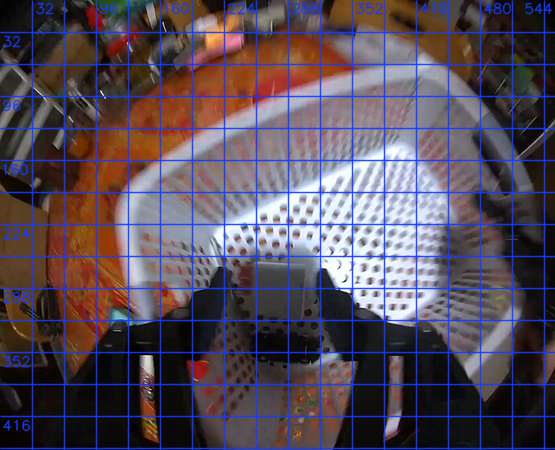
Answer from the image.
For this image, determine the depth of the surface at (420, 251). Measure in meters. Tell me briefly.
That's 0.196 metres.

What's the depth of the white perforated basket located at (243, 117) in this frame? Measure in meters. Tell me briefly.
Roughly 0.132 metres.

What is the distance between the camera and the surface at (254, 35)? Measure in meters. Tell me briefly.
It's 0.347 metres away.

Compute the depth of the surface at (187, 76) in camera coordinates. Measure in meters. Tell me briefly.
Maybe 0.357 metres.

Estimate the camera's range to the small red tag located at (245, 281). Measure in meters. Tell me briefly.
0.219 metres from the camera.

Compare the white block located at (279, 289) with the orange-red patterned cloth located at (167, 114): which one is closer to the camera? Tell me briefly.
Going with the white block.

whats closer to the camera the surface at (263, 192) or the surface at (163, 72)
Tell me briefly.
The surface at (263, 192) is closest.

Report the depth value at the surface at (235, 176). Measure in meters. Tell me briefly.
About 0.176 metres.

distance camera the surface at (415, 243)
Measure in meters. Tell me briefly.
That's 0.199 metres.

